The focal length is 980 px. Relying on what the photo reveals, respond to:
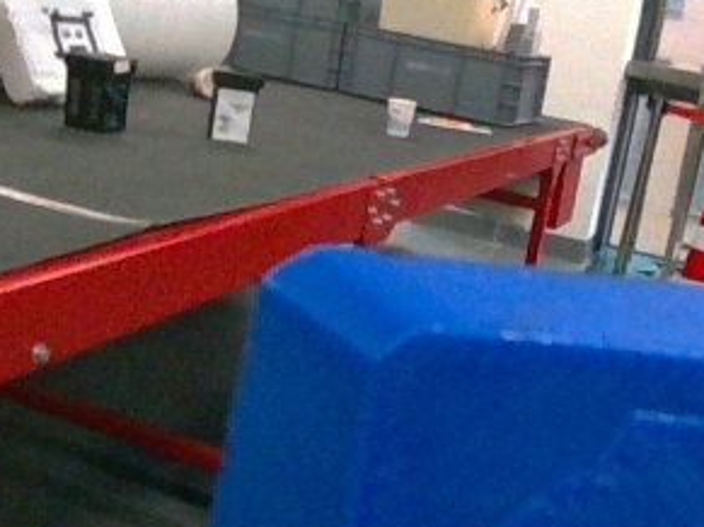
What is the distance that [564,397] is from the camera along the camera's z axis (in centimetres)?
7.0

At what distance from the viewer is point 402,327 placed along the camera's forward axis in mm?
71

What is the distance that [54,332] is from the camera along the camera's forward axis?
109.2cm

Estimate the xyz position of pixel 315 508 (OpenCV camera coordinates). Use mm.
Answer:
(-3, 19, 75)

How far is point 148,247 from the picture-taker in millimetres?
1226

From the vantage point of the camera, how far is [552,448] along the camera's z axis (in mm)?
70

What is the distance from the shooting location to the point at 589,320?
0.074 m

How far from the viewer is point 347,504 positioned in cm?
7.1

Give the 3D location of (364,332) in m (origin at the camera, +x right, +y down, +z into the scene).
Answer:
(0.001, 0.005, 0.073)

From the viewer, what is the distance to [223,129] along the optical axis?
198.1cm

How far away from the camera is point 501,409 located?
0.070 metres

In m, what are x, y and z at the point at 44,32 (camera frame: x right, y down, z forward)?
(-0.617, -0.472, 2.059)
